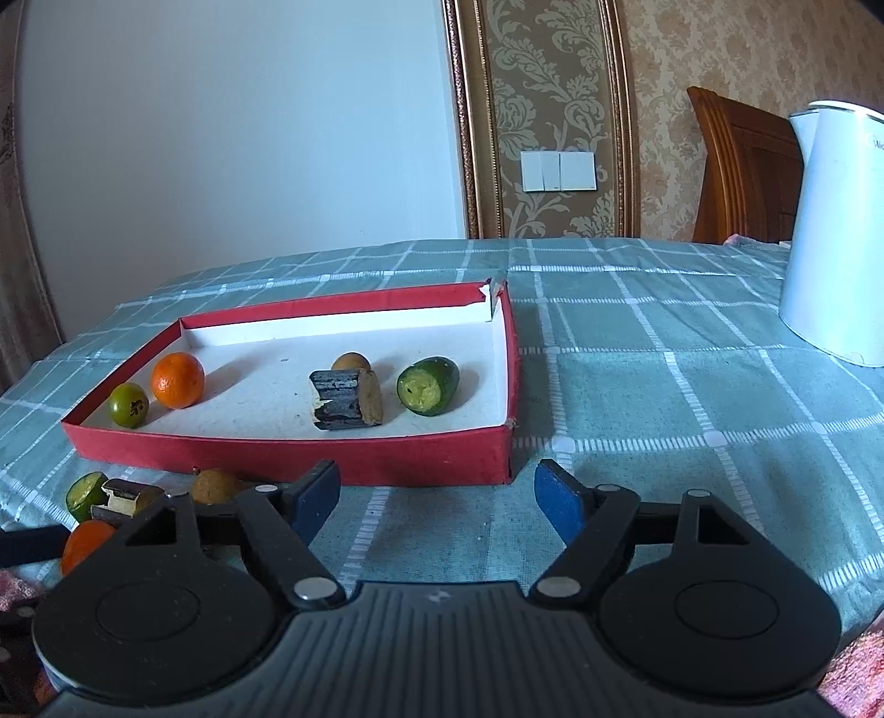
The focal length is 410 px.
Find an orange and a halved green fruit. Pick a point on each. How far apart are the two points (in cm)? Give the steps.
Orange: at (179, 377), depth: about 25.6 cm
Halved green fruit: at (428, 385), depth: about 22.6 cm
Gap in the image plane: about 18.1 cm
Depth gap = 25.6 - 22.6 = 3.0 cm
Straight-line distance = sqrt(gap in the image plane^2 + depth gap^2) = sqrt(18.1^2 + 3.0^2) = 18.3 cm
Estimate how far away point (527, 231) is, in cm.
84.5
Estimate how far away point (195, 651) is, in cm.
3.7
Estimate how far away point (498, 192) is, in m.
0.798
